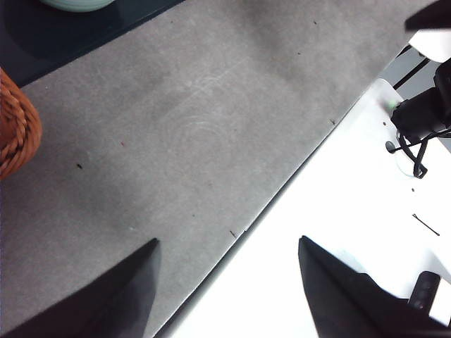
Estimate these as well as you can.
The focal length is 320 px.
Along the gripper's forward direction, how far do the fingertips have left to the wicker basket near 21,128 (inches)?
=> Looks like 4.2 inches.
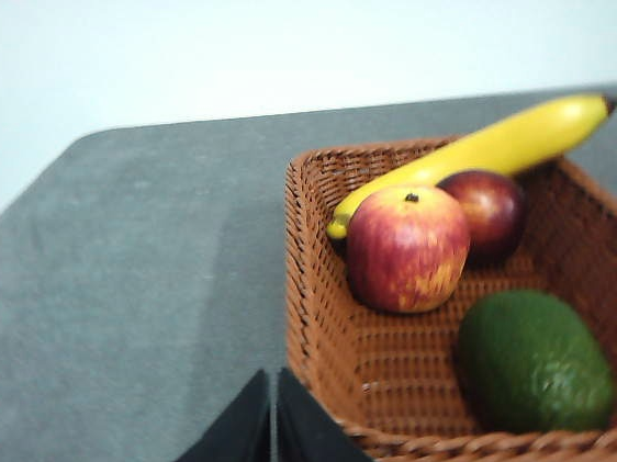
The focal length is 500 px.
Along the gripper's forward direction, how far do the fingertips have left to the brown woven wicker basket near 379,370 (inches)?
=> Looks like 5.0 inches.
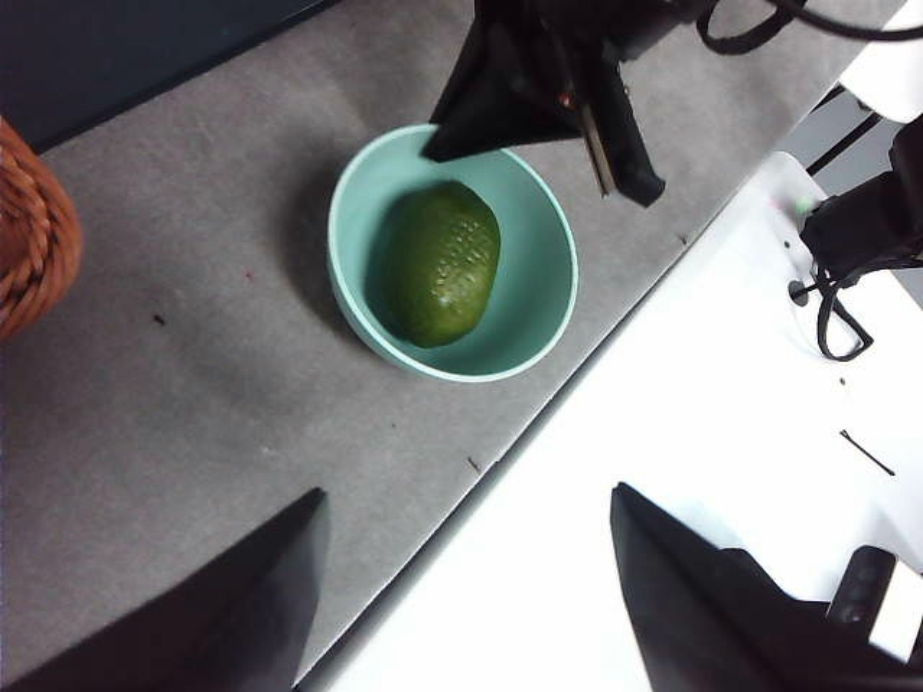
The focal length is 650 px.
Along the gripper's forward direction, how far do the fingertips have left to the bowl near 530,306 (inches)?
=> Looks like 8.2 inches.
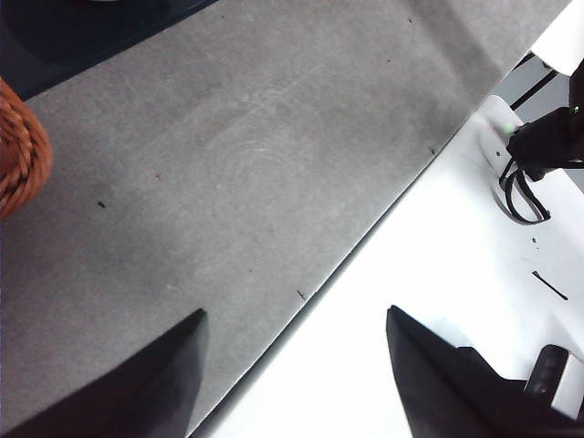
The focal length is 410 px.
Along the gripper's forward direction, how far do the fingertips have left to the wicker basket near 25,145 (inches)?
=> Looks like 4.3 inches.
